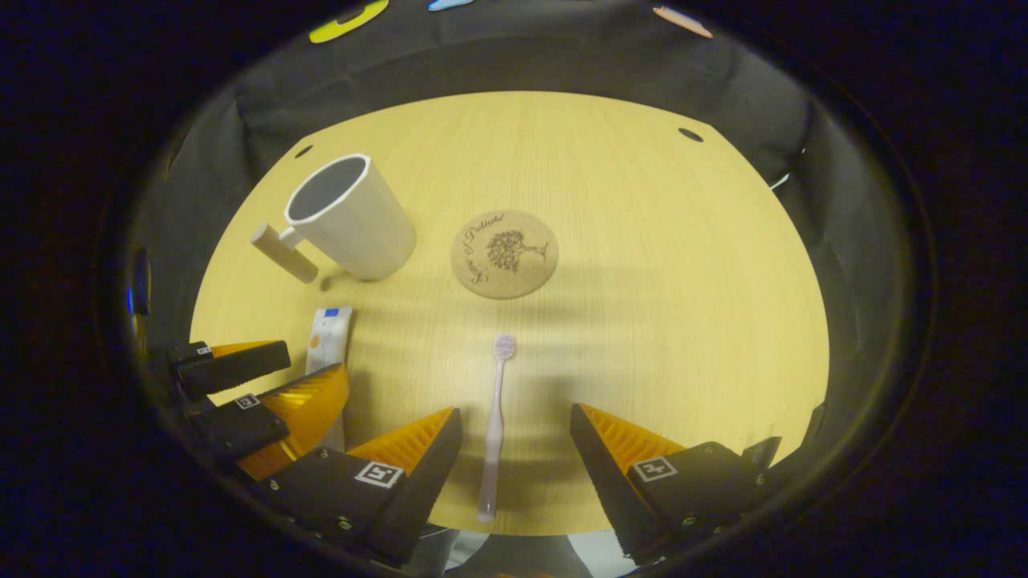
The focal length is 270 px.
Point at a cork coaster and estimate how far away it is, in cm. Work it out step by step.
Pixel: (504, 243)
Edges: (451, 254), (557, 254)
Span in the image = 557 - 451 = 106 px
Real span ~ 8.5 cm
Distance from the camera = focal length * real span / span in the image = 270 * 8.5 / 106 = 21.7 cm
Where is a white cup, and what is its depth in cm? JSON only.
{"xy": [344, 211], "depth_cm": 12.4}
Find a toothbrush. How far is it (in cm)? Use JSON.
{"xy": [504, 339], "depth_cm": 18.0}
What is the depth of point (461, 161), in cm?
26.4
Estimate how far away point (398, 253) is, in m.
0.196
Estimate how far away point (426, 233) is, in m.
0.220
